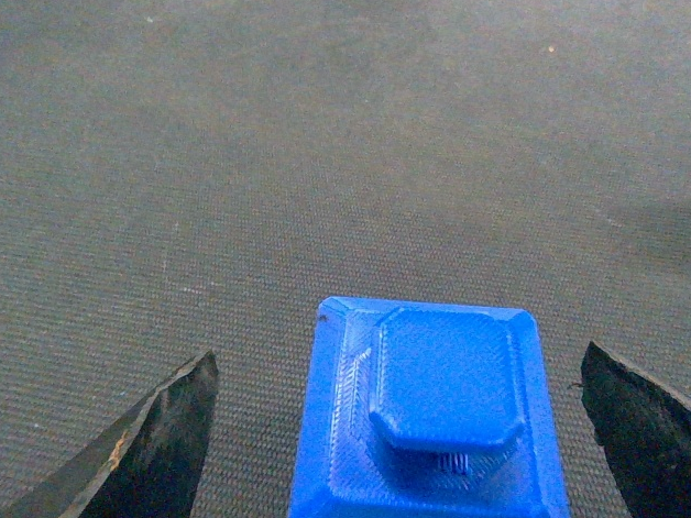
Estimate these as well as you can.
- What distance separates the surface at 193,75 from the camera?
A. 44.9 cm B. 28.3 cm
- B.
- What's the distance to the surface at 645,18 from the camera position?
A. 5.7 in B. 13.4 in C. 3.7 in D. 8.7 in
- B.
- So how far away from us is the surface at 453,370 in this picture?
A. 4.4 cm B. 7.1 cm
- B.
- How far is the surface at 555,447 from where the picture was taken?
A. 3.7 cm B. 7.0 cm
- B.
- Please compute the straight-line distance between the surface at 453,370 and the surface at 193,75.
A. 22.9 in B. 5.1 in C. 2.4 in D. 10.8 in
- D.
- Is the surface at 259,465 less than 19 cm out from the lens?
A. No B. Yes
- B.
